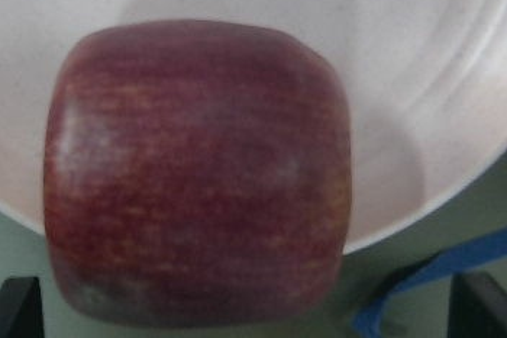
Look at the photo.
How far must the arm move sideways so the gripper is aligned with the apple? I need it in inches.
0.4 in left
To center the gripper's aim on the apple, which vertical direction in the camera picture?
Up
